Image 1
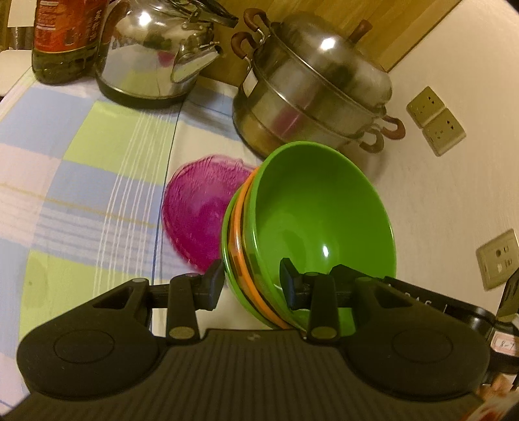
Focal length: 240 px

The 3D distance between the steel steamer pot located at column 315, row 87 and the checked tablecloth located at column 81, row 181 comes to 387 millimeters.
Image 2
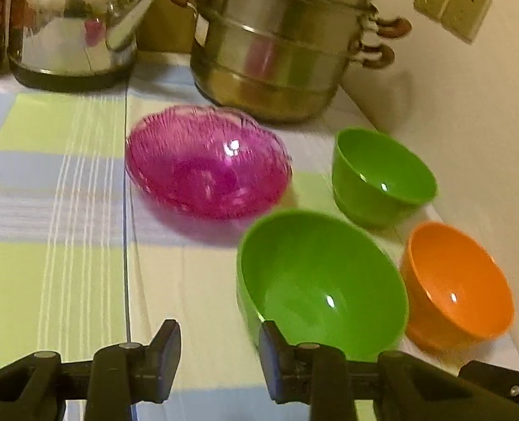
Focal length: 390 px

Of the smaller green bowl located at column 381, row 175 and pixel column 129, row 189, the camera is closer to pixel column 129, row 189.
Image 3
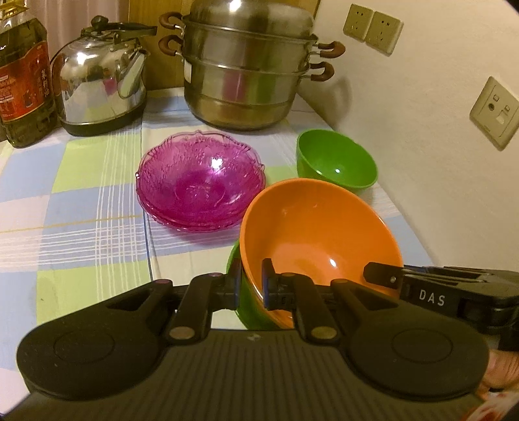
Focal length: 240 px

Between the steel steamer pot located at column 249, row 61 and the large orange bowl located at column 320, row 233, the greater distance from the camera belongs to the steel steamer pot.
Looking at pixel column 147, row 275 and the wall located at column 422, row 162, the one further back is the wall located at column 422, row 162.
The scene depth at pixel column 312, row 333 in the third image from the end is 60 millimeters.
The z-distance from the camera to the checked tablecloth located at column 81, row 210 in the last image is 310 millimeters.
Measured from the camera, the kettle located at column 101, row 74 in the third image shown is 350 millimeters away.
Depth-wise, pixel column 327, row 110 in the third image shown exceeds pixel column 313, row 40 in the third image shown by 233 millimeters.
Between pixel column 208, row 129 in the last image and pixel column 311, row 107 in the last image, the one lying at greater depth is pixel column 311, row 107 in the last image.
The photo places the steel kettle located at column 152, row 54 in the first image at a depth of 329 millimeters.
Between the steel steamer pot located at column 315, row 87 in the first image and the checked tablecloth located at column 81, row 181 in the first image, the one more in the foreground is the checked tablecloth.
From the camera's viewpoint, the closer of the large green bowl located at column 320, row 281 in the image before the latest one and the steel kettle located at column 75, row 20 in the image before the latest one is the large green bowl.
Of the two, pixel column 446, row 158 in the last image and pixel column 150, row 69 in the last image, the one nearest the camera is pixel column 446, row 158 in the last image.
